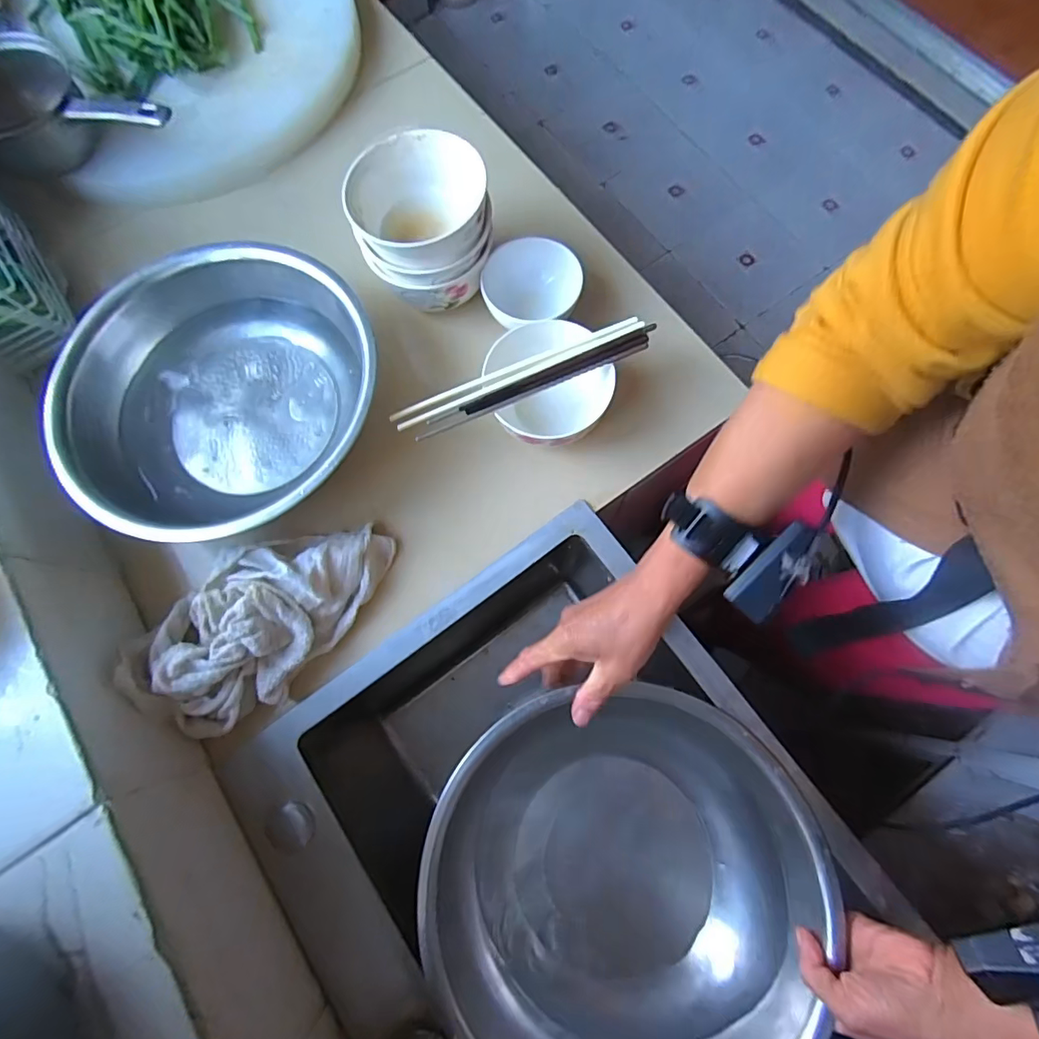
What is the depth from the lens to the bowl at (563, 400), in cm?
48.1
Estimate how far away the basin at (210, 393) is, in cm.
47.5
